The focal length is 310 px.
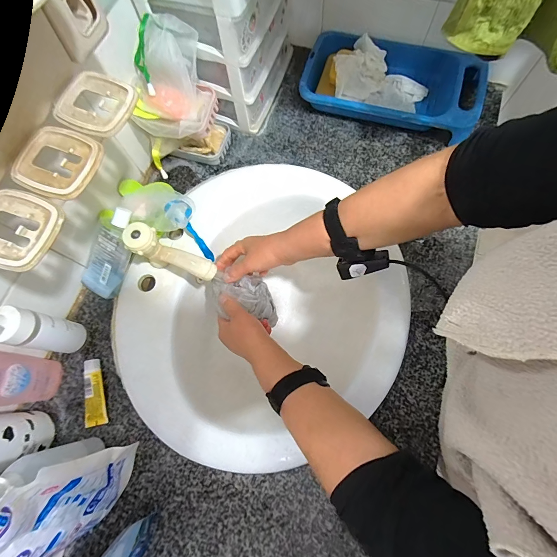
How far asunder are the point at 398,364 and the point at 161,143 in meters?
0.546

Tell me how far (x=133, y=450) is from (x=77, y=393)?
0.129 metres

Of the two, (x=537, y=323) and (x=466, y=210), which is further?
(x=466, y=210)

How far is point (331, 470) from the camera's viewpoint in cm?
28.5

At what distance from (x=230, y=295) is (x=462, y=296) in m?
0.316

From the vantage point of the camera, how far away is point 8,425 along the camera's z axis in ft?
1.269

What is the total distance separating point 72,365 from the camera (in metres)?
0.480

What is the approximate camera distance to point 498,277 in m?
0.234

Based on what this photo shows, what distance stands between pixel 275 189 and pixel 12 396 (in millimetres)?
490

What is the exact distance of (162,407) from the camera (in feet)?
1.450

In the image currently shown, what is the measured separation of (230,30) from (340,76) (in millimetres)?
230

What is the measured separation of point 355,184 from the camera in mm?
558

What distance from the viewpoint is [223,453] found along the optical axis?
1.383 ft

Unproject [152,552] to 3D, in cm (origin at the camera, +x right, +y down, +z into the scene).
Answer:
(-16.3, 35.5, 39.7)

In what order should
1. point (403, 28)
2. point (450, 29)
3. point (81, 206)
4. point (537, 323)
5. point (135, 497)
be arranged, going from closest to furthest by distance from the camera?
point (537, 323) < point (450, 29) < point (135, 497) < point (81, 206) < point (403, 28)

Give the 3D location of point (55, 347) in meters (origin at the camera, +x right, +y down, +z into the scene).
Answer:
(-0.321, 0.099, 0.442)

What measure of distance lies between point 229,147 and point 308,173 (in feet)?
0.556

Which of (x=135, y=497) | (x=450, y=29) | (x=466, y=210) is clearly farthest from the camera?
(x=135, y=497)

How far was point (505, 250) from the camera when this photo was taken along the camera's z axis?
9.31 inches

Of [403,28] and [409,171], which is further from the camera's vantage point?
[403,28]

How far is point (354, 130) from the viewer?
1.959 feet

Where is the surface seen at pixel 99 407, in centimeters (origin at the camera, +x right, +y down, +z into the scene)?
(-26.4, 18.9, 45.2)
